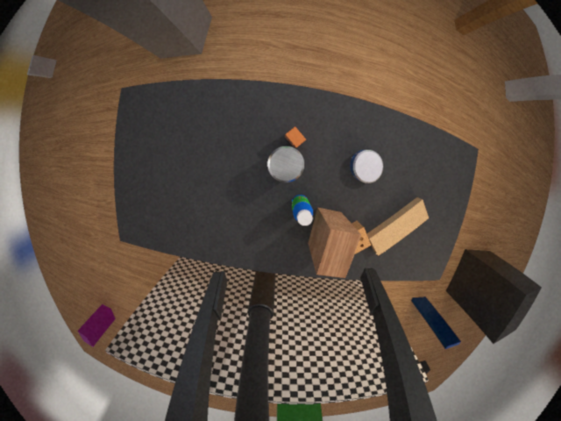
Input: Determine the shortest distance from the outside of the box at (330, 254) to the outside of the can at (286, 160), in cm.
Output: 11.0
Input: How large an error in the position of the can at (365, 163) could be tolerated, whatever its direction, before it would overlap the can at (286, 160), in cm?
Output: 13.1
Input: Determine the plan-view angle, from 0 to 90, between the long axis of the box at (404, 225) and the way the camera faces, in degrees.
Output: 53
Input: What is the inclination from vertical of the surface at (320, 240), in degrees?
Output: 0
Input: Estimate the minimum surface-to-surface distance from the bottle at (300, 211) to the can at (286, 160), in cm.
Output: 5.4
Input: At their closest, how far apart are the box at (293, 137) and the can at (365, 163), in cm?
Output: 13.3
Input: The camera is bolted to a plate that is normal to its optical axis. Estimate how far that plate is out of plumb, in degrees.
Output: 74
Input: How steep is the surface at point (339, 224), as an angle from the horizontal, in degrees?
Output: 90
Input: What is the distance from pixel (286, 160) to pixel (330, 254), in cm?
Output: 21.2
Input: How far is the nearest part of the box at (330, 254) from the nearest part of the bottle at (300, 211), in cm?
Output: 2.7
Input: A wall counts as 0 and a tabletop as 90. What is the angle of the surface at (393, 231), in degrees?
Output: 90
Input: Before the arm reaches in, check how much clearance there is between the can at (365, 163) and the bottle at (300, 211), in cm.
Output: 13.6
